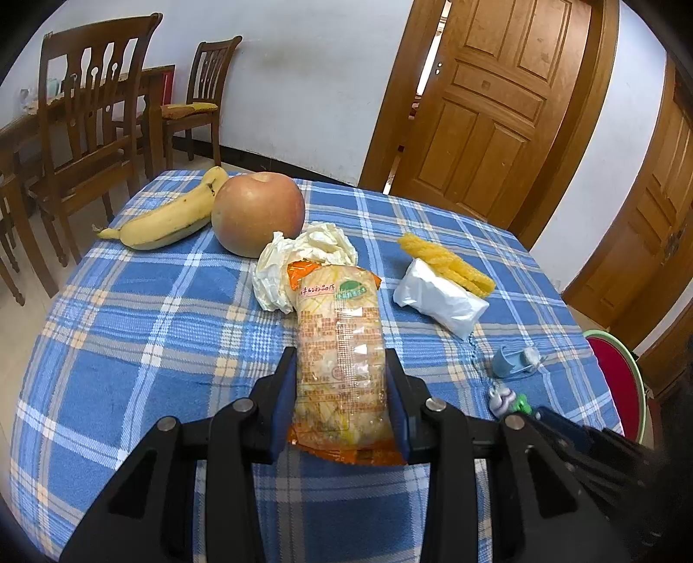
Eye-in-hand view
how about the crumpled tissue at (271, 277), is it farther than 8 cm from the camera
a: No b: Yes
b: Yes
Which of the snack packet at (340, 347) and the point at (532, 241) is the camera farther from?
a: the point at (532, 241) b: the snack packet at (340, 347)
a: the point at (532, 241)
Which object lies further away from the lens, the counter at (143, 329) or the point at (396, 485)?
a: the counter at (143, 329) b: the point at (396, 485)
a: the counter at (143, 329)
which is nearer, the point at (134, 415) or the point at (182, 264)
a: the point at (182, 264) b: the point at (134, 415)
b: the point at (134, 415)
